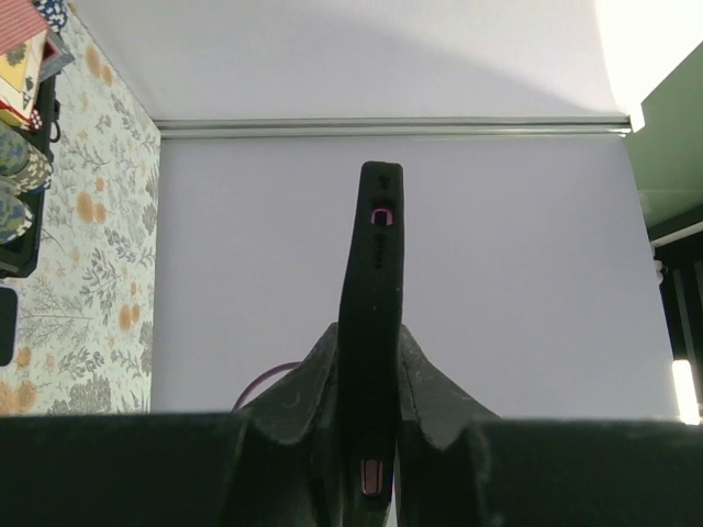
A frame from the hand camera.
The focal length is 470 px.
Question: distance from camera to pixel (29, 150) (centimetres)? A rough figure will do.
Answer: Around 39 centimetres.

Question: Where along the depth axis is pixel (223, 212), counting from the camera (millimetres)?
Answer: Around 898 millimetres.

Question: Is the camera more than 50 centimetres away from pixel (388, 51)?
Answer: Yes.

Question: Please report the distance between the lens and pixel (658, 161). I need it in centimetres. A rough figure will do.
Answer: Around 179 centimetres.

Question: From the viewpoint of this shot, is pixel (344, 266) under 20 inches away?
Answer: No.

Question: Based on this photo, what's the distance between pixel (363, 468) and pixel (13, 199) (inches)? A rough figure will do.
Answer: Around 15 inches.

